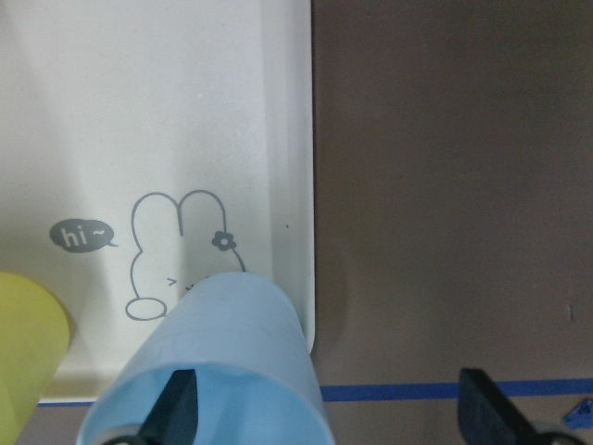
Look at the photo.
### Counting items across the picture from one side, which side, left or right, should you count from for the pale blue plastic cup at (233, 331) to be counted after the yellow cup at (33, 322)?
Left

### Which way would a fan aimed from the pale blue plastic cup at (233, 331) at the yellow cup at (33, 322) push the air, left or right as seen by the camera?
Left

